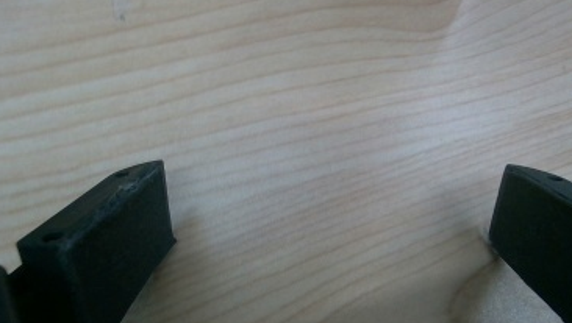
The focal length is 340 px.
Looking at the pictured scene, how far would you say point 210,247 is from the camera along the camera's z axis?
9.7 centimetres

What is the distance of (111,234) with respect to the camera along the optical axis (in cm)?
6.4

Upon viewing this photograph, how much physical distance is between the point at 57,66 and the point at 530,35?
0.593ft

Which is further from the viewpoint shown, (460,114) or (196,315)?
(460,114)

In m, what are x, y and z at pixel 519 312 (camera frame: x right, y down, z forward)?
(0.062, 0.040, 0.086)

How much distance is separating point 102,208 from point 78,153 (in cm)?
5.8

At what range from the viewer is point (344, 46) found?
5.08 inches

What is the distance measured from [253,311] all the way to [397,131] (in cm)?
7.1

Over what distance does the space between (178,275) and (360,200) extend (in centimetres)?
5.6

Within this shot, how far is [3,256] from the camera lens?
97 millimetres

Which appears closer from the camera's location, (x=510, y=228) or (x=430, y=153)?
(x=510, y=228)

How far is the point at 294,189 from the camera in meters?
0.104

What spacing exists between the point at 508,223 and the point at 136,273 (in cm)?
8.6

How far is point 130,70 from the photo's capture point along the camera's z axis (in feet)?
0.410

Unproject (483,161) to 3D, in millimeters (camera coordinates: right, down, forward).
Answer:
(64, 0, 106)

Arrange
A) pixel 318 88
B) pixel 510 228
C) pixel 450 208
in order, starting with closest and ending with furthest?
pixel 510 228 < pixel 450 208 < pixel 318 88

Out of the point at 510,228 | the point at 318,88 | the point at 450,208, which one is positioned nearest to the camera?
the point at 510,228

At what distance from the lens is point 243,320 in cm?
8.8

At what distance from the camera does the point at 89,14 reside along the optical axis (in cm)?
13.8

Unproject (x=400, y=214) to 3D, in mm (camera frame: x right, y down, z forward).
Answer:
(34, 16, 99)

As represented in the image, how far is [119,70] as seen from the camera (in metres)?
0.125

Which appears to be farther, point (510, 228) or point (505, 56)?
point (505, 56)
